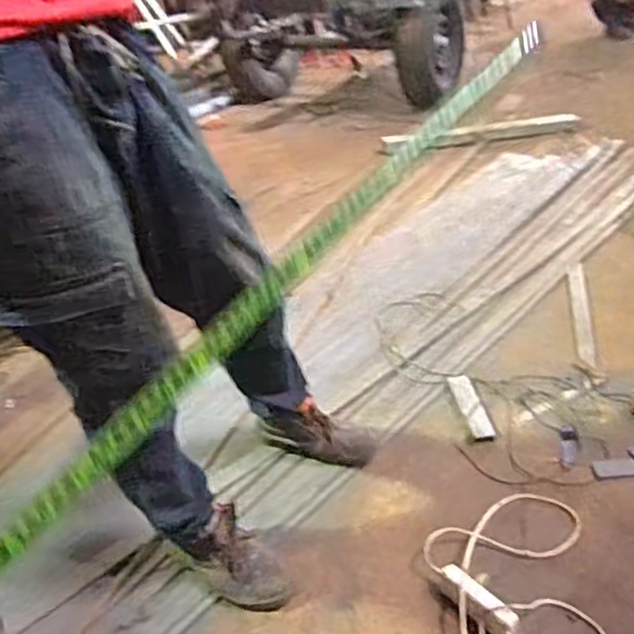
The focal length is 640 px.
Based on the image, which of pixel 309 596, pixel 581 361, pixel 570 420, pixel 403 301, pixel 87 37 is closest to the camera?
pixel 87 37

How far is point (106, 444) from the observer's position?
0.43 metres

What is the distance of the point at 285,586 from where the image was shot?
3.983 feet

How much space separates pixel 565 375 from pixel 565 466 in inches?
14.93

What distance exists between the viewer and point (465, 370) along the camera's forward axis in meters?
1.80

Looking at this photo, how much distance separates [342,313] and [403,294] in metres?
0.23

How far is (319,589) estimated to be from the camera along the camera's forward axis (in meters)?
1.21

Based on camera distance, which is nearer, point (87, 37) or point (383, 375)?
point (87, 37)

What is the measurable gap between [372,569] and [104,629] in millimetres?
516

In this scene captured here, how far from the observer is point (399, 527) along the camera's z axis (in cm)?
132.1

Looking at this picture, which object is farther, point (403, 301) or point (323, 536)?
point (403, 301)

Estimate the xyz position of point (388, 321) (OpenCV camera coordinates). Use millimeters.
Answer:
(238, 21, 2062)

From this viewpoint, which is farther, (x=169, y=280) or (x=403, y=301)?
(x=403, y=301)

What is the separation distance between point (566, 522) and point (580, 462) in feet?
0.63

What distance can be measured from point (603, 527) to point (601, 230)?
1573 millimetres

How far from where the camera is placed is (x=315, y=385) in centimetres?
179.6

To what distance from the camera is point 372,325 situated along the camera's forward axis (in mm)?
2059

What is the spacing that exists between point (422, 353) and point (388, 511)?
0.62 metres

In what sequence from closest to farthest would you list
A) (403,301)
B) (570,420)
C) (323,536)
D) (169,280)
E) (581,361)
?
(169,280) < (323,536) < (570,420) < (581,361) < (403,301)

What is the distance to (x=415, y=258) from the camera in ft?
7.73

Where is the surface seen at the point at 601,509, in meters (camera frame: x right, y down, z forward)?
(0.599, 0.405, 1.237)

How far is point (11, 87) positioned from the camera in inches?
30.26

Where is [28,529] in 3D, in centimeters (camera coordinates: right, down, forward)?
(-17.2, 13.1, 40.6)
